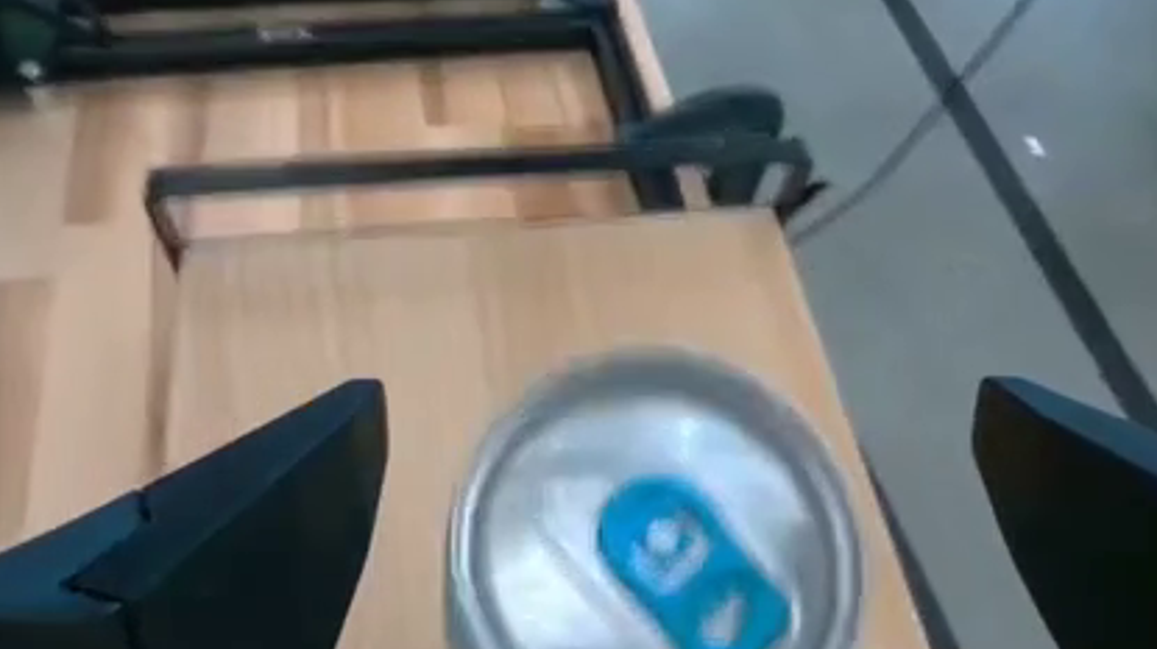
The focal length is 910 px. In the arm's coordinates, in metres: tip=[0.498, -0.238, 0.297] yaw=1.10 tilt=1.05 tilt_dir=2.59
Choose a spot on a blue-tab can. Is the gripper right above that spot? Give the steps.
Blue-tab can: at (653, 555)
Spot straight below the gripper: (668, 464)
Error right in the image ~ -0.003 m
Error up in the image ~ -0.013 m
Image right, in the arm's axes = (cos(yaw), sin(yaw)) = (cos(1.10), sin(1.10)) = (0.454, 0.891)
Image up, in the arm's axes = (-sin(yaw), cos(yaw)) = (-0.891, 0.454)
Move = error right * image right + error up * image up = -0.003 * (0.454, 0.891) + (-0.013) * (-0.891, 0.454) = (0.010, -0.009) m
New position = tip + move = (0.498, -0.238) + (0.010, -0.009) = (0.508, -0.247) m
Distance to move = sqrt(0.010**2 + (-0.009)**2) = 0.013 m
Lined up (within 0.02 m)? 0.013 < 0.02, so yes
